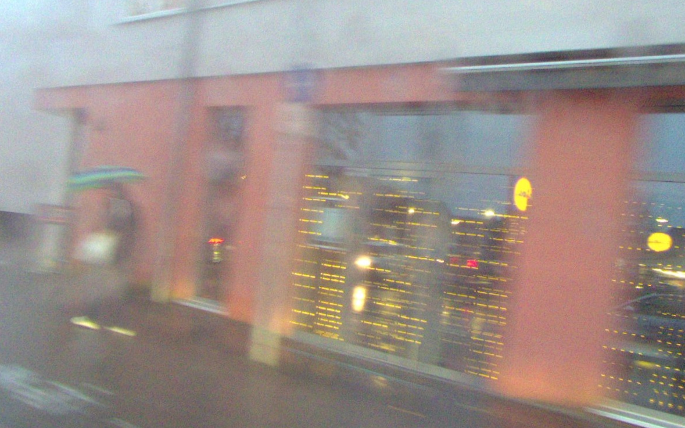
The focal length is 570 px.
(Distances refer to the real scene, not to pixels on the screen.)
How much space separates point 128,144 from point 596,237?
7.59 metres

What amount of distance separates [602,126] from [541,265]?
1390mm

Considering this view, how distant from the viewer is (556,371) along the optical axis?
5.35 meters

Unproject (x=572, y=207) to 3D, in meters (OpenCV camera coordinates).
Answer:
(2.22, -0.06, 5.47)

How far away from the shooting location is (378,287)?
9279 mm

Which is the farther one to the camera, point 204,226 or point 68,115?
point 68,115

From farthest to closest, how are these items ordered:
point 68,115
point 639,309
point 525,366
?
point 68,115, point 525,366, point 639,309

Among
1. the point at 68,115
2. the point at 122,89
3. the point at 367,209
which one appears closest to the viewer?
the point at 367,209

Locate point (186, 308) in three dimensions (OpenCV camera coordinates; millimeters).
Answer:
(-2314, 1354, 8561)

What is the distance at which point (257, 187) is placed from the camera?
7.96m

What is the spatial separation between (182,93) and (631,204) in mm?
6674

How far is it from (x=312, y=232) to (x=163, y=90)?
367 cm

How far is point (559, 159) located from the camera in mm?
5593

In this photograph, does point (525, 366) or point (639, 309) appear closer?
point (639, 309)

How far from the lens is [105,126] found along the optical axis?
10284 millimetres

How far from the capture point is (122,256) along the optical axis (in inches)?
249

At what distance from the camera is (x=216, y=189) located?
8814 millimetres

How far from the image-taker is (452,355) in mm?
6306

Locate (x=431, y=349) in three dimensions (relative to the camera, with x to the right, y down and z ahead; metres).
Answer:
(1.00, 1.47, 6.36)

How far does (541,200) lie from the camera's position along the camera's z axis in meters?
5.67

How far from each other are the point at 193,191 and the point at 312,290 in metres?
2.47

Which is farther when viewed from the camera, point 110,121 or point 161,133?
point 110,121

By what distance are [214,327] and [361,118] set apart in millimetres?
3304
